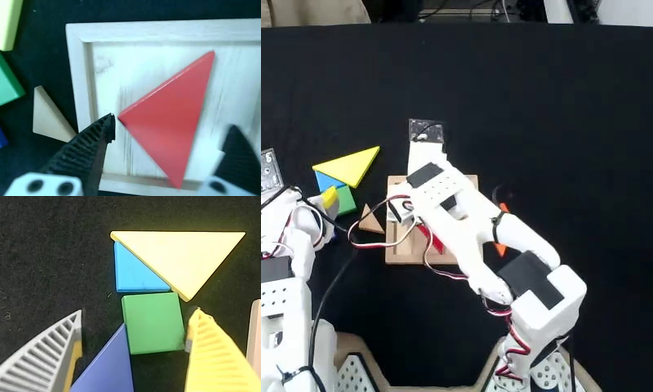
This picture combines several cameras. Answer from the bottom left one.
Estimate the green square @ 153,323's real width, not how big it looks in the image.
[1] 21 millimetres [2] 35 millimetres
[2]
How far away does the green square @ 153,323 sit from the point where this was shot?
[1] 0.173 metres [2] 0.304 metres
[1]
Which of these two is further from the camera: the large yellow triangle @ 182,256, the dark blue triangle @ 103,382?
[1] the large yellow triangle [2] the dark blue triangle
[1]
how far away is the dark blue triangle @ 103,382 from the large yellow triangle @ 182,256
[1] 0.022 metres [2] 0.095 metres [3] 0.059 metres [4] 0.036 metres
[2]
